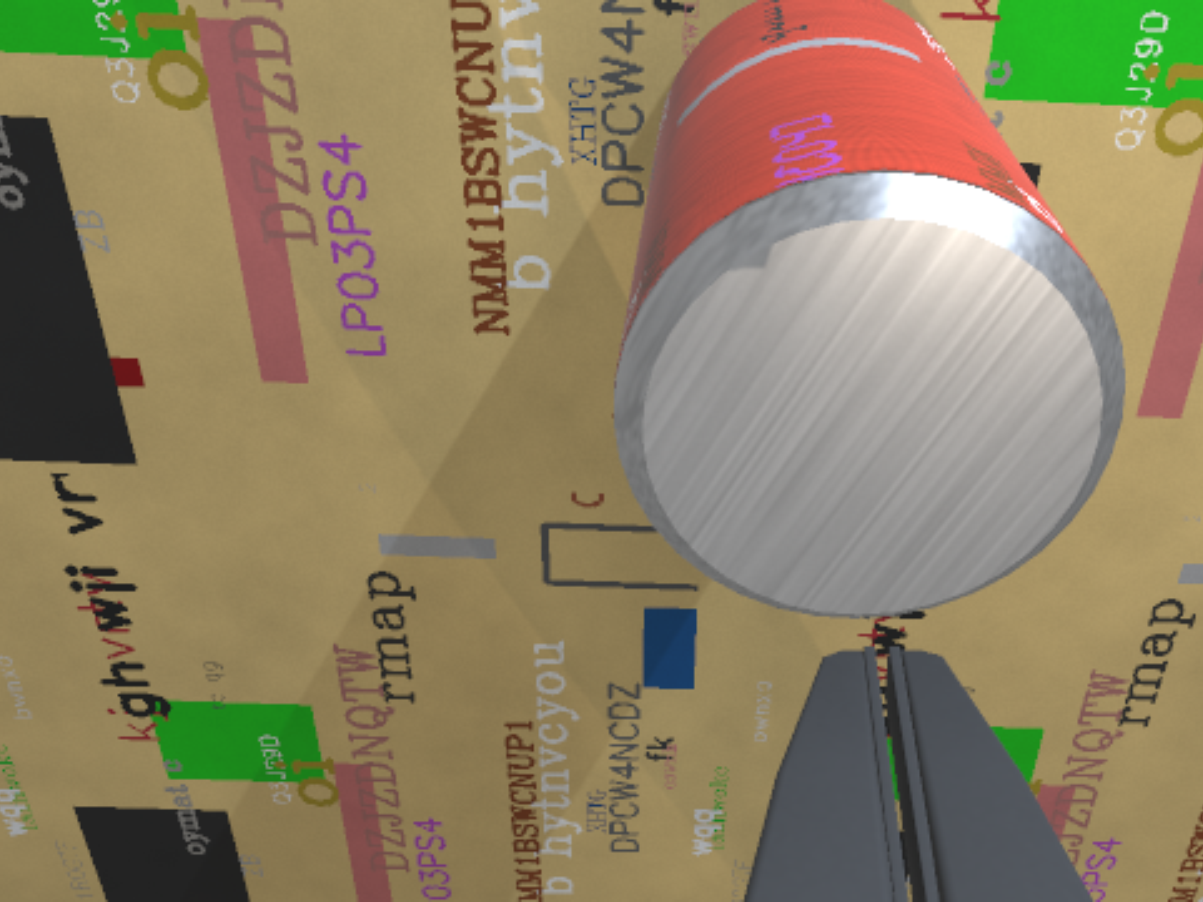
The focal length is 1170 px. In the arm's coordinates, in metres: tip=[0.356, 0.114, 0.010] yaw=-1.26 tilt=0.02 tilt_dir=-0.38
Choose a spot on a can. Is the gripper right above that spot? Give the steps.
Can: at (853, 324)
Where the gripper would land: (830, 362)
Error right in the picture: about 0.003 m
Error up in the picture: about 0.005 m
Picture right, in the arm's axes = (cos(yaw), sin(yaw)) = (cos(-1.26), sin(-1.26)) = (0.306, -0.952)
Picture up, in the arm's axes = (-sin(yaw), cos(yaw)) = (0.952, 0.306)
Move = error right * picture right + error up * picture up = 0.003 * (0.306, -0.952) + 0.005 * (0.952, 0.306) = (0.006, -0.001) m
Target = tip + move = (0.356, 0.114) + (0.006, -0.001) = (0.362, 0.113) m
Length of the move = sqrt(0.006^2 + (-0.001)^2) = 0.006 m
Lined up (within 0.02 m)? 0.006 < 0.02, so yes
